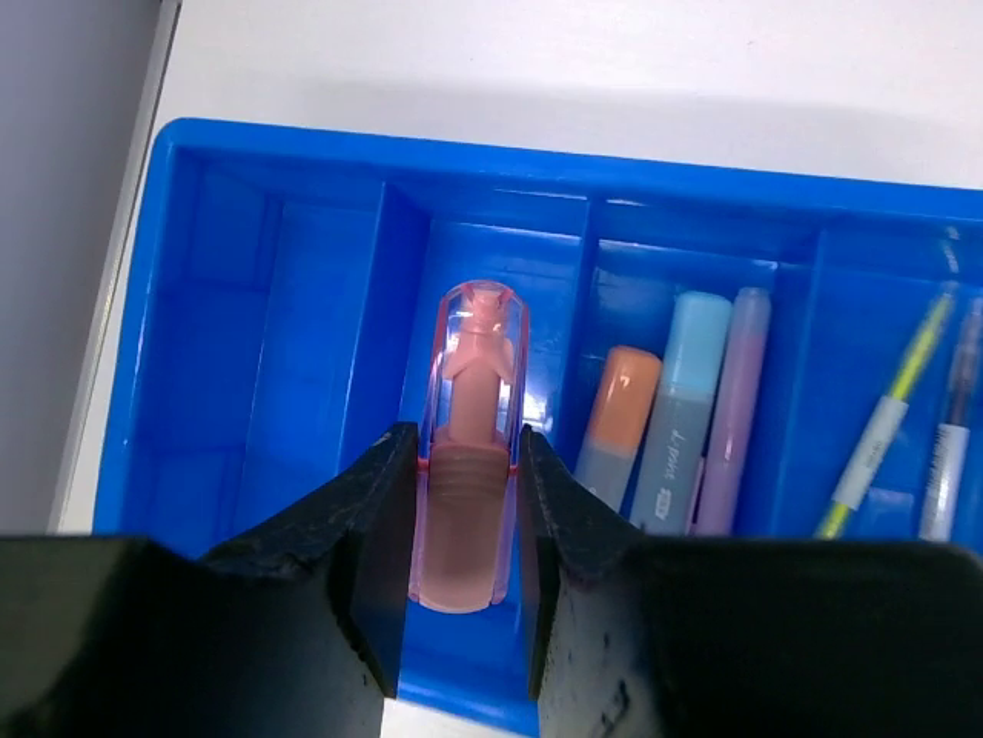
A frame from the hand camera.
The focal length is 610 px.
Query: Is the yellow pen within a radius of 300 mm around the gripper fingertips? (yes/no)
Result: yes
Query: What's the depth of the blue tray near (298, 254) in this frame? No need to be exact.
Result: It's about 310 mm away.
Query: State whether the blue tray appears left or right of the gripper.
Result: I'm going with left.
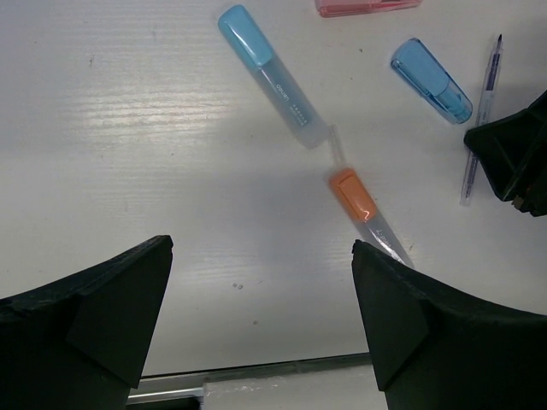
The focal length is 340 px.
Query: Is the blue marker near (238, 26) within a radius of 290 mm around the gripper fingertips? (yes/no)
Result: yes
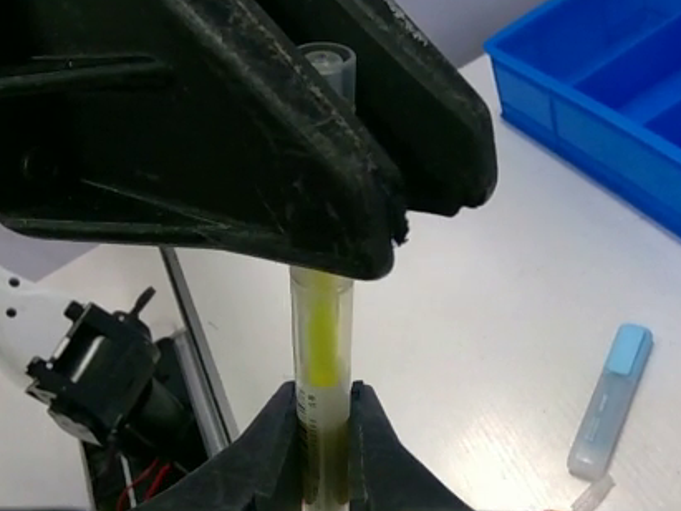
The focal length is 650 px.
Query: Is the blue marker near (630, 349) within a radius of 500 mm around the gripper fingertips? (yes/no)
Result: yes
